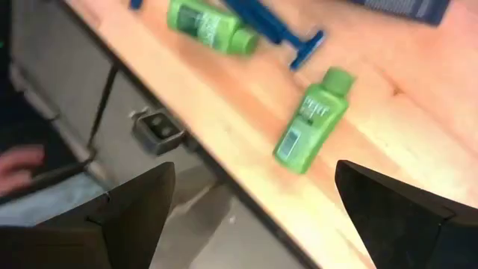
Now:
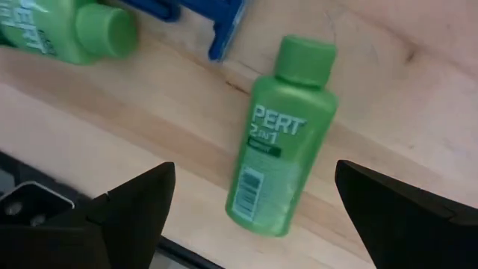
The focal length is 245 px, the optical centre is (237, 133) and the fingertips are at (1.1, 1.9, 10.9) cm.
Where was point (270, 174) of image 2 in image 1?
[304, 134]
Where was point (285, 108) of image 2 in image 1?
[321, 102]
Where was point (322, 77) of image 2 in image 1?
[344, 91]
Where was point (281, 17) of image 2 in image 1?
[332, 57]
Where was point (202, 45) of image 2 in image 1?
[287, 61]
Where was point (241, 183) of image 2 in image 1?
[287, 137]
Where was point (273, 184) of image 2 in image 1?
[304, 140]
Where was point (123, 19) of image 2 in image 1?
[253, 38]
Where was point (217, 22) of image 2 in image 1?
[299, 51]
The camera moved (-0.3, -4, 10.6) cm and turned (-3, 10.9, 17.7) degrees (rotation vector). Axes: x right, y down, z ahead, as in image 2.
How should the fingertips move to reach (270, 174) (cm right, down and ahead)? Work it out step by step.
Match in image 1: (304, 134)
Lens distortion: small
With the camera's turn undone = (304, 134) rotated by (3, -10.9, -17.7) degrees = (252, 109)
Disparity in y = 109 - 174 = -65 px
Pixels from centre = 109 - 133 = -24 px
Depth = (focal length * move down - pixels from centre * move ahead) / disparity = (245 * (-4) - (-24) * 10.6) / (-65) = (-980 - (-254.4)) / (-65) = -725.6 / (-65) = 11.2 cm
Right of the camera = (x - centre x) * depth / focal length = (270 - 237) * 11.2 / 245 = 1.5 cm
Down from the camera = (y - centre y) * depth / focal length = (174 - 133) * 11.2 / 245 = 1.9 cm
From the fingertips = (right, down, depth) - fingertips = (1.5, 1.9, 11.2) - (1.1, 1.9, 10.9) = (0.4, 0.0, 0.3) cm
Between the fingers? yes
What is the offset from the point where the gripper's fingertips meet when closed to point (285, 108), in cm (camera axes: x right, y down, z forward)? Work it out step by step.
Match in image 1: (321, 102)
Lens distortion: small
With the camera's turn undone = (321, 102) rotated by (3, -10.9, -17.7) degrees = (258, 74)
Disparity in y = 74 - 108 = -34 px
Pixels from centre = 74 - 133 = -59 px
Depth = (focal length * move down - pixels from centre * move ahead) / disparity = (245 * (-4) - (-59) * 10.6) / (-34) = (-980 - (-625.4)) / (-34) = -354.6 / (-34) = 10.4 cm
Right of the camera = (x - centre x) * depth / focal length = (285 - 237) * 10.4 / 245 = 2.0 cm
Down from the camera = (y - centre y) * depth / focal length = (108 - 133) * 10.4 / 245 = -1.1 cm
From the fingertips = (right, down, depth) - fingertips = (2.0, -1.1, 10.4) - (1.1, 1.9, 10.9) = (0.9, -3.0, -0.5) cm
Between the fingers? no
